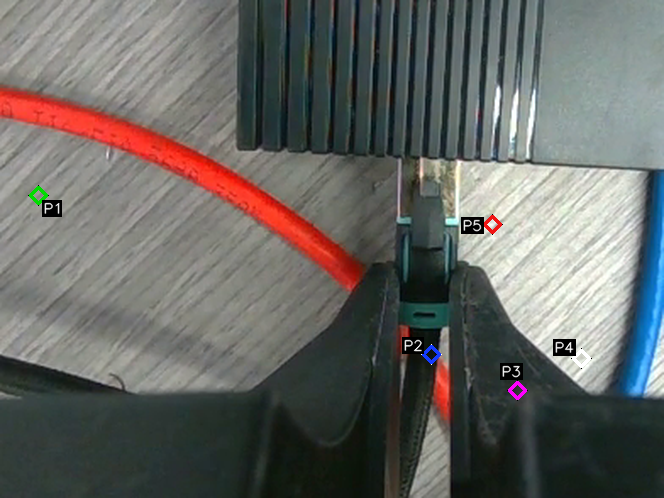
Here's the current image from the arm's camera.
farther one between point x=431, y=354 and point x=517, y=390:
point x=431, y=354
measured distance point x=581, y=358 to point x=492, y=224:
39 millimeters
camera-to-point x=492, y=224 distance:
157 millimeters
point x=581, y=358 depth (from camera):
165 millimeters
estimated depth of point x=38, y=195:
157 millimeters
